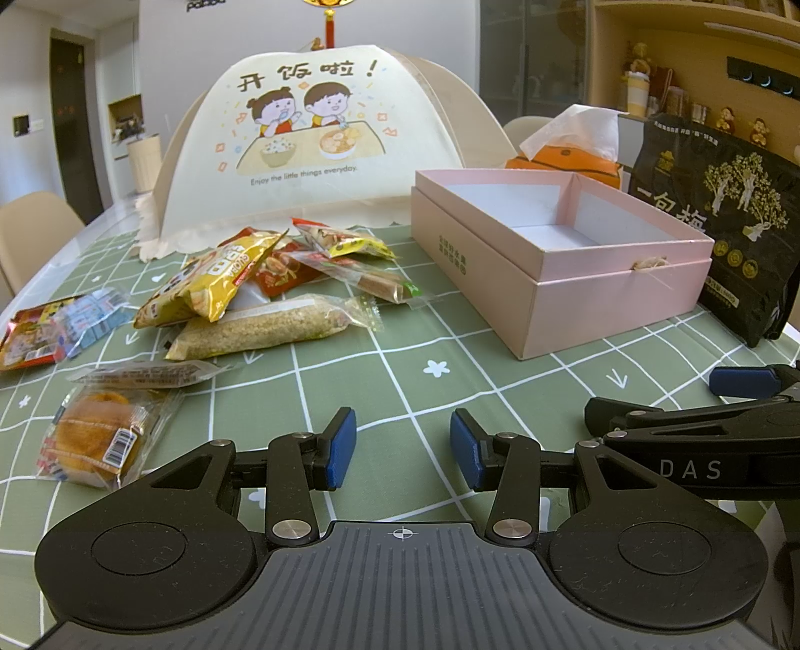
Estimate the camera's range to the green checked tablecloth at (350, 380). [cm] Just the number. 19.4
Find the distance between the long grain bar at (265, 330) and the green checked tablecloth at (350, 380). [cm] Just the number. 5.8
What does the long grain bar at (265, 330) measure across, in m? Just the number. 0.024
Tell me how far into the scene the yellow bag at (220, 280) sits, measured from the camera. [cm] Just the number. 18.9
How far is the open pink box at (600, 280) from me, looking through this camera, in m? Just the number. 0.190
